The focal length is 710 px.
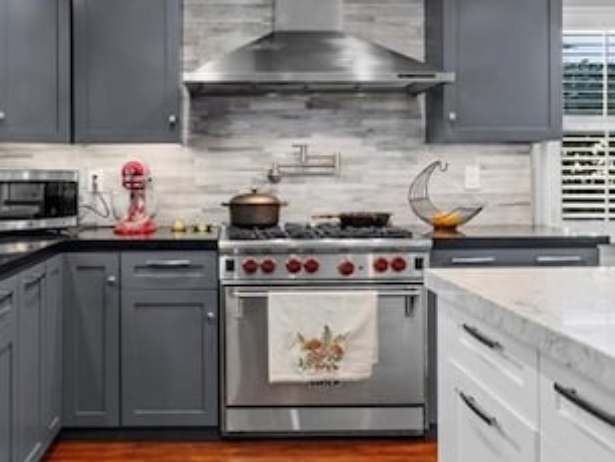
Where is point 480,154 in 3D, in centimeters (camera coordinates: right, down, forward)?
(95, -43, 405)

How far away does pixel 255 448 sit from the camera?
10.5 feet

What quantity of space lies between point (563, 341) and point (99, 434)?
2547mm

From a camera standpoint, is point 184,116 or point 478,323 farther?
point 184,116

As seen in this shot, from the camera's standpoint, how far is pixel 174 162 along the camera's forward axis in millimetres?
3799

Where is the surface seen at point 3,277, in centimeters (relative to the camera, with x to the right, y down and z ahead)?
(-100, 15, 224)

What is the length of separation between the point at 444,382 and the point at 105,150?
2.44 m

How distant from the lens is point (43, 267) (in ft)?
9.19

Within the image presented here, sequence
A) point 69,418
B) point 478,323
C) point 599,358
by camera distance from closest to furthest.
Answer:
point 599,358 < point 478,323 < point 69,418

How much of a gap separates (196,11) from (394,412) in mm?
2306

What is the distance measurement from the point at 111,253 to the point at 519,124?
215 centimetres

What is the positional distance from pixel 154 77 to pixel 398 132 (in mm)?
1389

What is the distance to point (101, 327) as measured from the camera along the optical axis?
10.3 feet

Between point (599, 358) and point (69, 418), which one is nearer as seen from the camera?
point (599, 358)

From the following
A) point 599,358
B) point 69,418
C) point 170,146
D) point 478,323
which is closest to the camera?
point 599,358

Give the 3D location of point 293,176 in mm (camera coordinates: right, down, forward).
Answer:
(-85, -305, 3924)

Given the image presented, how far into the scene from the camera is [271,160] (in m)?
3.90

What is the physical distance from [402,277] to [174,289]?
103 centimetres

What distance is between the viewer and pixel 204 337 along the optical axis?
3224 millimetres

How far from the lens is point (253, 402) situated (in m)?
3.25

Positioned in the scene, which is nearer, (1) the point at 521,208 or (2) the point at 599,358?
(2) the point at 599,358

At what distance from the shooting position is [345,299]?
10.6 ft

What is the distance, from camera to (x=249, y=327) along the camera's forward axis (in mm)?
3217
